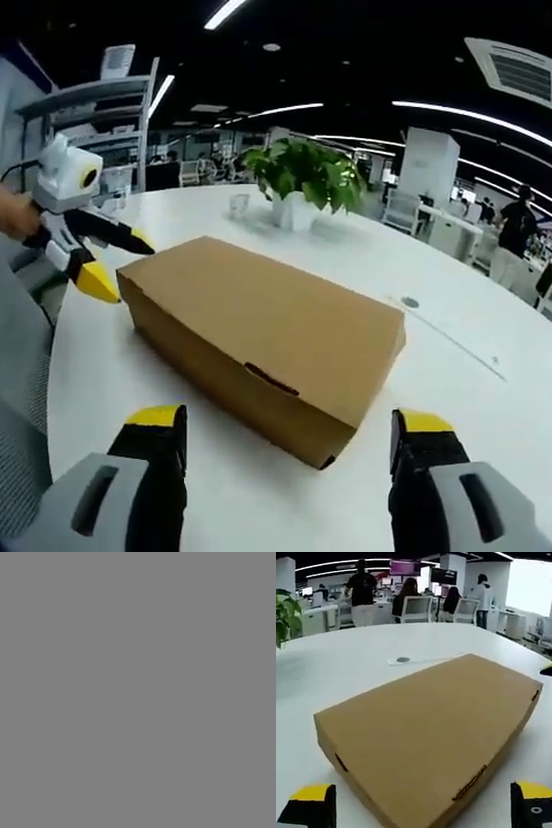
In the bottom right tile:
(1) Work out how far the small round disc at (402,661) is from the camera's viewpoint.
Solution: 52.8 cm.
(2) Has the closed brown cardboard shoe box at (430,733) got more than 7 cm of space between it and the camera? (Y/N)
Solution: Y.
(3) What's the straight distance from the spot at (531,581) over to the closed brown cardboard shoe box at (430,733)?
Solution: 583.4 cm.
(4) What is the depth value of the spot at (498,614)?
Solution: 387.3 cm.
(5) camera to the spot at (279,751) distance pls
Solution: 22.7 cm.
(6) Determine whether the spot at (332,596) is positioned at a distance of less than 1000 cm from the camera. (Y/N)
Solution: Y.
